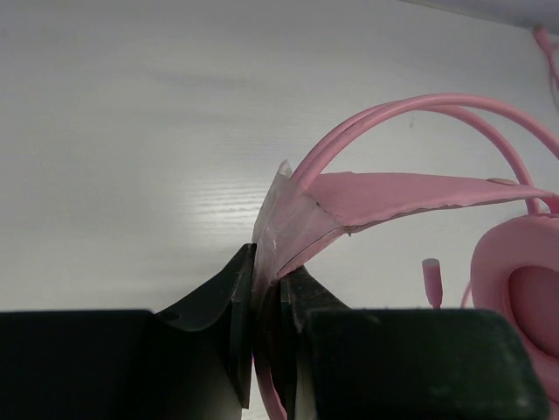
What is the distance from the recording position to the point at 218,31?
0.381 m

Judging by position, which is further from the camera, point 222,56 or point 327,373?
point 222,56

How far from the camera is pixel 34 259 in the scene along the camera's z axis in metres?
0.284

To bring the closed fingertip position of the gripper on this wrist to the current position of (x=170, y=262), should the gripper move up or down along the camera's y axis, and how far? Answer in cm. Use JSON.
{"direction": "down", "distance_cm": 2.8}

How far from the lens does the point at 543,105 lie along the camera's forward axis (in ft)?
1.804

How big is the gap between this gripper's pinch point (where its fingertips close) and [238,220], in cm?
20.2

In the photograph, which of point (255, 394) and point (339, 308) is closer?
point (339, 308)

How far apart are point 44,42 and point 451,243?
19.52 inches

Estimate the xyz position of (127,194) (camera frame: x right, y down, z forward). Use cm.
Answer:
(-14.4, -1.9, 31.7)

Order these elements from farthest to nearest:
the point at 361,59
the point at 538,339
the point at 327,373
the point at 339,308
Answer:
the point at 361,59 → the point at 538,339 → the point at 339,308 → the point at 327,373

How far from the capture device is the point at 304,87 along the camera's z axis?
405mm

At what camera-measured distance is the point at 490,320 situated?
3.3 cm

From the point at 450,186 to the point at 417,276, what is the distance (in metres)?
0.289

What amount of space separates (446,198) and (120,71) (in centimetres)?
33.1

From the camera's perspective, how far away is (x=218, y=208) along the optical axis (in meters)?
0.344

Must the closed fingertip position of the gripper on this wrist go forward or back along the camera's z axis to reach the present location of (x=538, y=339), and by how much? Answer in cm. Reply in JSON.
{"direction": "forward", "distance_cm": 3.2}

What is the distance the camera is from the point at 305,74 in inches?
16.07

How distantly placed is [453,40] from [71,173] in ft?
1.772

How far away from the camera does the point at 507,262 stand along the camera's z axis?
183mm

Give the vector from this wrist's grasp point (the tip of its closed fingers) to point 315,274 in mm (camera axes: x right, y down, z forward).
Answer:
(42, 47, 216)

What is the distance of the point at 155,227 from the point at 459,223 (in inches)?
14.67

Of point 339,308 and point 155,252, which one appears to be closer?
point 339,308

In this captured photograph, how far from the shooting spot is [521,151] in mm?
510

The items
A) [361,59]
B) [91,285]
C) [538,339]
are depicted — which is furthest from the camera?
[361,59]

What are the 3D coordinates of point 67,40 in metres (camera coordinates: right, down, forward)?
(-0.206, -0.167, 0.325)

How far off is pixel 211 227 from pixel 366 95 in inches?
10.18

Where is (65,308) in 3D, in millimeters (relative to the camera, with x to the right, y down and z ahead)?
(-182, 79, 285)
